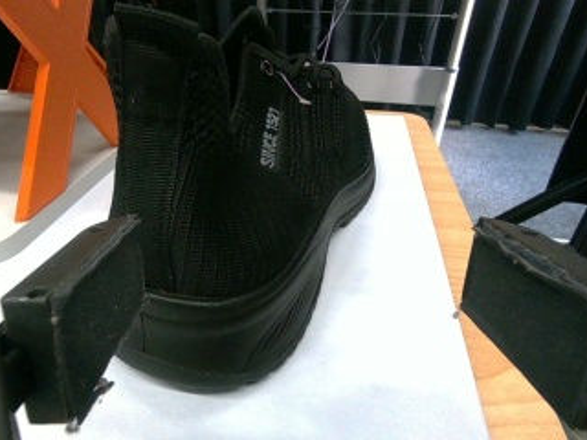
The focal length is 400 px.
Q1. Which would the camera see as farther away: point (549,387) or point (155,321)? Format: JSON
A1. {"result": "point (155,321)"}

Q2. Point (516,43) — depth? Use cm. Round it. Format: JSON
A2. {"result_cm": 191}

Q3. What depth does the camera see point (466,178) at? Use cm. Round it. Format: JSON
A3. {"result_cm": 166}

